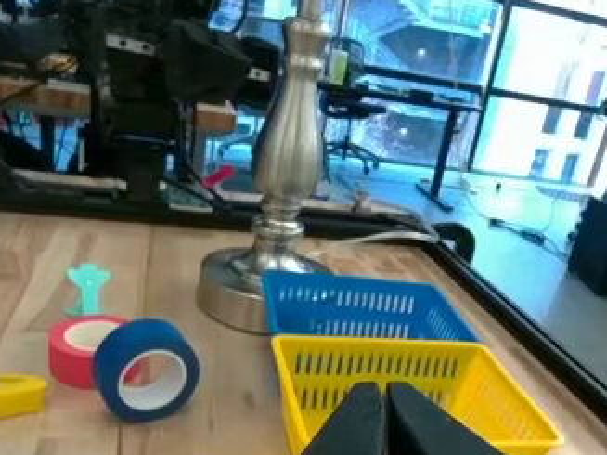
Which way should I slide the crop box to centre the red tape roll located at (78, 333), left or right? Left
If the image were rotated a full 360 degrees, which side would the yellow tray located at (450, 370) be on, left or right? Right
